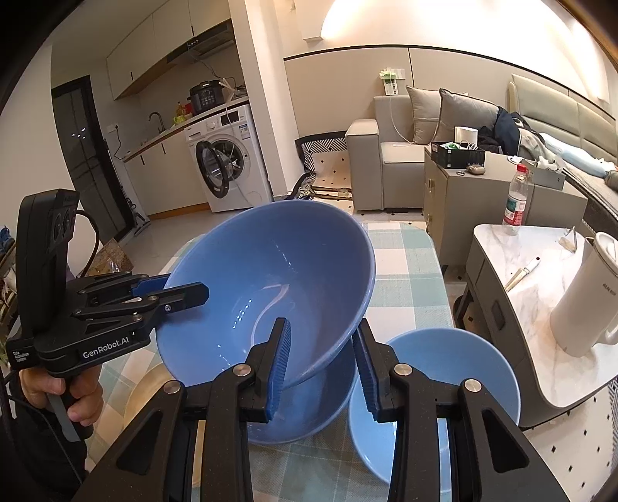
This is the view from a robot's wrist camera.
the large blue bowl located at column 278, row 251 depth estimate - 22.1 cm
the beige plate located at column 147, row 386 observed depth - 26.4 cm
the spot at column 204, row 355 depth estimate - 15.2 cm
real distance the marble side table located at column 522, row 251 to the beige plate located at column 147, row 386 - 92.4 cm
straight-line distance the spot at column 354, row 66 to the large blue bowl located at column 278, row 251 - 198.6 cm
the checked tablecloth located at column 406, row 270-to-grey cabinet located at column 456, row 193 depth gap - 23.6 cm
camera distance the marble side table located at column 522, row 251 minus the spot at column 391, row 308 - 14.3 cm
